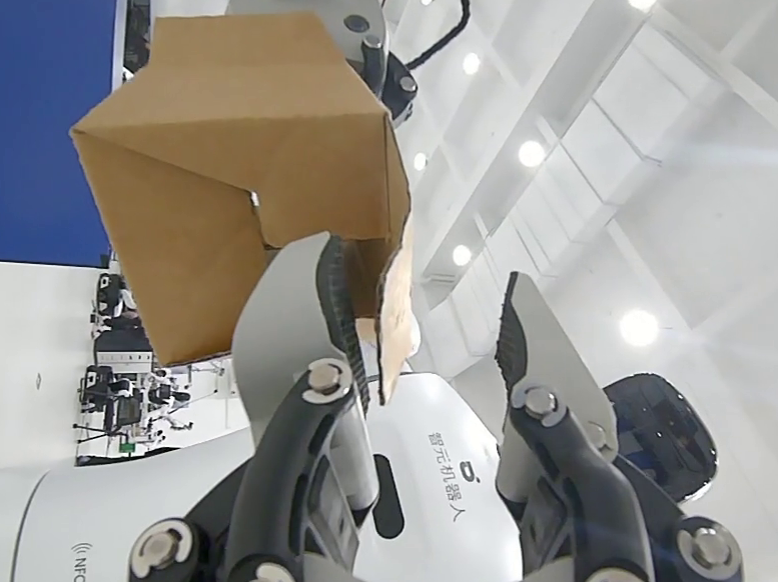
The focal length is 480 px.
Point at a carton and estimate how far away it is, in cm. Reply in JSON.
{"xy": [233, 167], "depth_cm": 12.9}
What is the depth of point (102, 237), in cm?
99.8
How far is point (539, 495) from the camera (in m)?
0.085
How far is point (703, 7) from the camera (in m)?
4.653
